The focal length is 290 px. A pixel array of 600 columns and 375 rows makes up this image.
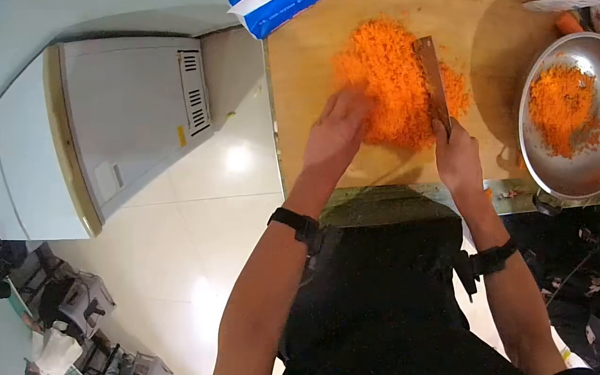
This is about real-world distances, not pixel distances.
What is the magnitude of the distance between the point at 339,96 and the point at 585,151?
59.0 centimetres

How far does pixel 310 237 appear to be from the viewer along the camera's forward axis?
0.392 m

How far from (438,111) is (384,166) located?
0.533 feet

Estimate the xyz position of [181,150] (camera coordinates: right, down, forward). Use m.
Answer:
(-0.460, -0.144, 1.049)

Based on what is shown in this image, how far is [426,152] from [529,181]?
284mm

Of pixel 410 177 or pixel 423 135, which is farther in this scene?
pixel 410 177

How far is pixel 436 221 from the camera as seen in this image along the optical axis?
1.886ft

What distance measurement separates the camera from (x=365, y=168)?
570mm

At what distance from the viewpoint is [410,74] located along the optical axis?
0.461 meters

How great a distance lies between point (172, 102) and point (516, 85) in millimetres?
1082

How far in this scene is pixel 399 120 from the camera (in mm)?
489

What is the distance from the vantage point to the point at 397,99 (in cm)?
47.5

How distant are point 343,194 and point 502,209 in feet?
1.305

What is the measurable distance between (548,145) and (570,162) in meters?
0.080

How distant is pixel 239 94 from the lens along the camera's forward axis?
51.16 inches

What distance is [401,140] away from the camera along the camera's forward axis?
1.690 ft

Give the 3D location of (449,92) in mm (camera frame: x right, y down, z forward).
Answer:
(265, -179, 462)

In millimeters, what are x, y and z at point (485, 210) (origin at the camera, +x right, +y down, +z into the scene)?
(274, 32, 370)

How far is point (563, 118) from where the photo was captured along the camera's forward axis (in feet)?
1.393
